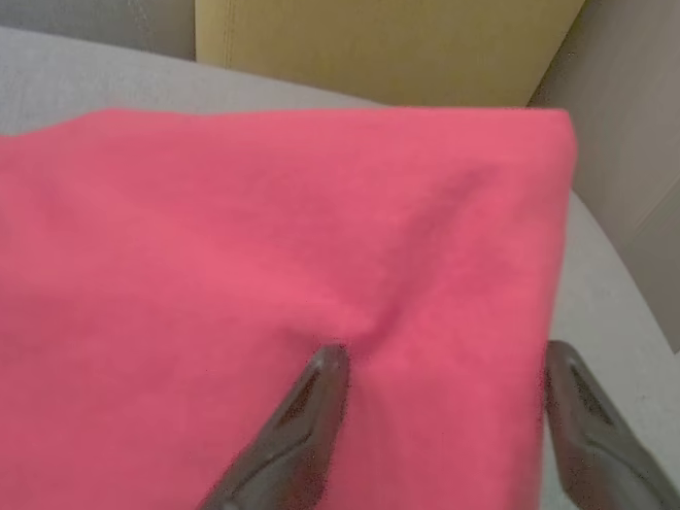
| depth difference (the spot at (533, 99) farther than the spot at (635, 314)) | 9.4 in |
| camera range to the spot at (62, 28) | 18.2 in |
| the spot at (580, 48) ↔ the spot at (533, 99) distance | 2.8 in |
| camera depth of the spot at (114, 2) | 18.8 in |
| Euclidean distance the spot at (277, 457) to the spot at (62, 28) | 19.0 in |
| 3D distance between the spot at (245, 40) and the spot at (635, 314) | 14.1 in |
